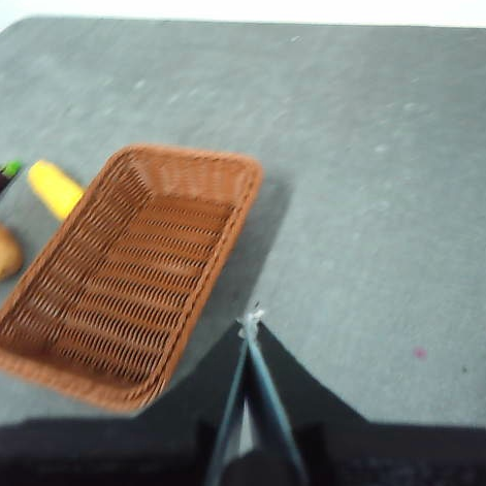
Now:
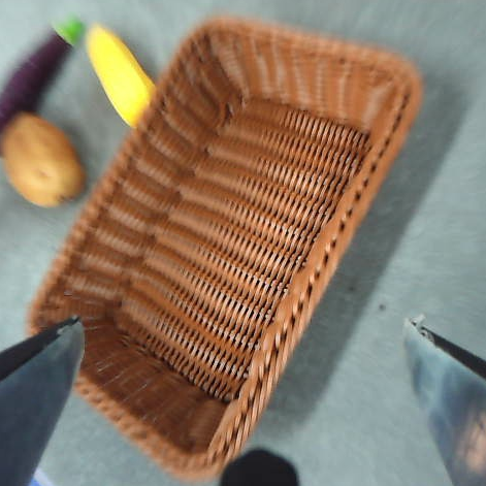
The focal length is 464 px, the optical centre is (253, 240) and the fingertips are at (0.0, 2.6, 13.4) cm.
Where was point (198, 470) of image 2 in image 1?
[136, 398]
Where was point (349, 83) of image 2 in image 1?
[221, 173]
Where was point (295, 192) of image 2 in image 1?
[188, 244]
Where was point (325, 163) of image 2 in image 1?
[207, 224]
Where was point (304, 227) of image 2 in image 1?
[195, 262]
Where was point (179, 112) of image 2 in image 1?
[106, 201]
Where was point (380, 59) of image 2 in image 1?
[239, 156]
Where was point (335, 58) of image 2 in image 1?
[212, 158]
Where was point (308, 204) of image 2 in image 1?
[197, 249]
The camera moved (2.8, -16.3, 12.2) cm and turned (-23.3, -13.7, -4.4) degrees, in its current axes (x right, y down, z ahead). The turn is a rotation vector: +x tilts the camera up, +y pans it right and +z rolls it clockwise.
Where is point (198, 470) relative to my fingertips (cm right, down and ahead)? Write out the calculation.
Match in image 1: (136, 398)
Lens distortion: small
Without the rotation = (136, 398) rotated by (23.3, 13.7, 4.4) degrees = (250, 197)
Parallax in y = 197 − 470 = -273 px
Pixels from centre = 197 − 240 = -43 px
Depth = (focal length × move down − pixels from centre × move ahead) ÷ parallax = (464 × (-16.3) − (-43) × 12.2) ÷ (-273) = (-7563.2 − (-524.6)) ÷ (-273) = -7038.6 ÷ (-273) = 25.8 cm
Right of the camera = (x − centre x) × depth ÷ focal length = (198 − 253) × 25.8 ÷ 464 = -3.1 cm
Down from the camera = (y − centre y) × depth ÷ focal length = (470 − 240) × 25.8 ÷ 464 = 12.8 cm
Offset = (right, down, depth) − fingertips = (-3.1, 12.8, 25.8) − (0.0, 2.6, 13.4) = (-3.1, 10.2, 12.4) cm
Between the fingers? no
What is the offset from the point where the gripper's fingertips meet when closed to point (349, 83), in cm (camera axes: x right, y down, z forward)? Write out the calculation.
Match in image 1: (221, 173)
Lens distortion: small
Without the rotation = (221, 173) rotated by (23.3, 13.7, 4.4) degrees = (353, -46)
Parallax in y = -46 − 83 = -129 px
Pixels from centre = -46 − 240 = -286 px
Depth = (focal length × move down − pixels from centre × move ahead) ÷ parallax = (464 × (-16.3) − (-286) × 12.2) ÷ (-129) = (-7563.2 − (-3489.2)) ÷ (-129) = -4074 ÷ (-129) = 31.6 cm
Right of the camera = (x − centre x) × depth ÷ focal length = (349 − 253) × 31.6 ÷ 464 = 6.5 cm
Down from the camera = (y − centre y) × depth ÷ focal length = (83 − 240) × 31.6 ÷ 464 = -10.7 cm
Offset = (right, down, depth) − fingertips = (6.5, -10.7, 31.6) − (0.0, 2.6, 13.4) = (6.5, -13.3, 18.2) cm
Between the fingers? no
